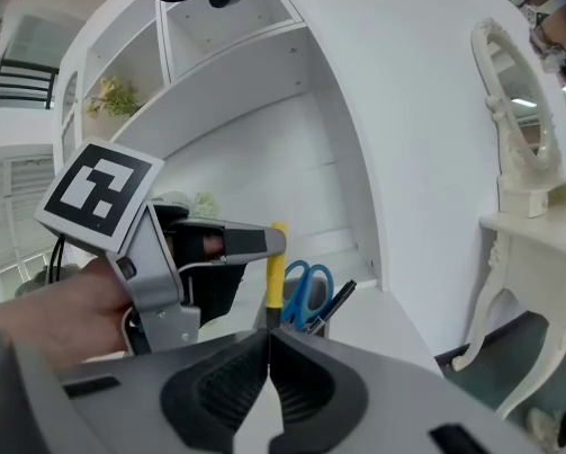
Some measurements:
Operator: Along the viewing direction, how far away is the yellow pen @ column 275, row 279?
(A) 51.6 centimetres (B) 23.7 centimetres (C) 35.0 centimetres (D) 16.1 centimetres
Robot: (D) 16.1 centimetres
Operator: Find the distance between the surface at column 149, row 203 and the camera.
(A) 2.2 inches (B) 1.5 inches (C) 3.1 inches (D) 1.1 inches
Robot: (C) 3.1 inches
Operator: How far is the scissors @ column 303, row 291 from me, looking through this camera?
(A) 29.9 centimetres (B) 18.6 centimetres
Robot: (B) 18.6 centimetres
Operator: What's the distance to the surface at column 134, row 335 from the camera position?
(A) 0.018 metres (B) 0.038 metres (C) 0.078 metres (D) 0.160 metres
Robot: (C) 0.078 metres
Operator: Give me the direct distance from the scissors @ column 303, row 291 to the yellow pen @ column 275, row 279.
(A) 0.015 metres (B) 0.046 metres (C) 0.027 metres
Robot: (B) 0.046 metres
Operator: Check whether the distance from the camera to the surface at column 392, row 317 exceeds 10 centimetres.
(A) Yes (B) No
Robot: (A) Yes
